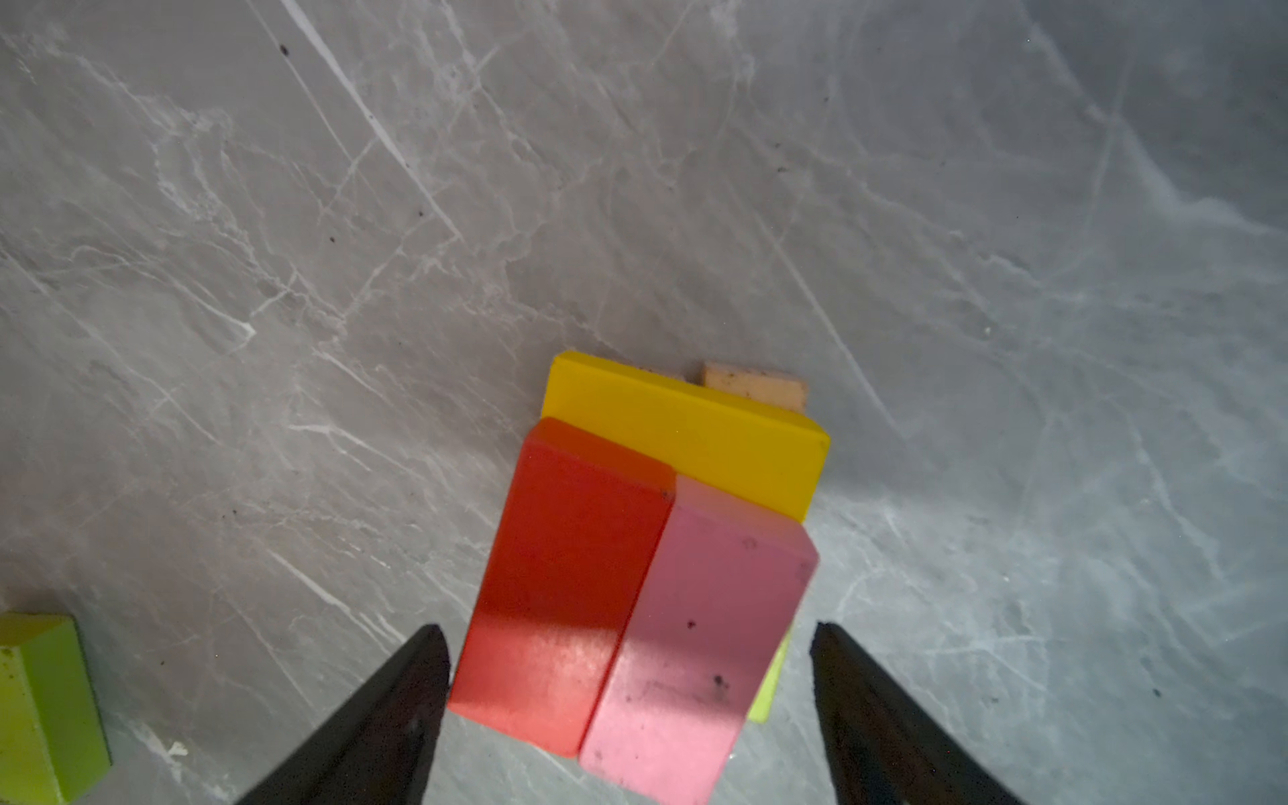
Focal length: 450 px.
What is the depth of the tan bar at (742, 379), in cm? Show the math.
Actual size ≈ 2.6 cm
Opposite edges: (700, 368), (806, 397)
Size in pixels = √((806 − 700)² + (397 − 368)²) = 110 px
Depth = focal length × actual size / size in pixels = 450 × 2.6 / 110 = 10.6 cm
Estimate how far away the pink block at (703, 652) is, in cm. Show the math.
Actual size ≈ 2.8 cm
Opposite edges: (629, 622), (765, 678)
Size in pixels = √((765 − 629)² + (678 − 622)²) = 147 px
Depth = focal length × actual size / size in pixels = 450 × 2.8 / 147 = 8.6 cm
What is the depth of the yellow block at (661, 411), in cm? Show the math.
Actual size ≈ 6.1 cm
Opposite edges: (551, 366), (820, 476)
Size in pixels = √((820 − 551)² + (476 − 366)²) = 291 px
Depth = focal length × actual size / size in pixels = 450 × 6.1 / 291 = 9.4 cm
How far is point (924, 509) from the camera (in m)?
0.124
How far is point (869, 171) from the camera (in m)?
0.111
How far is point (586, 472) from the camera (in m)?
0.084
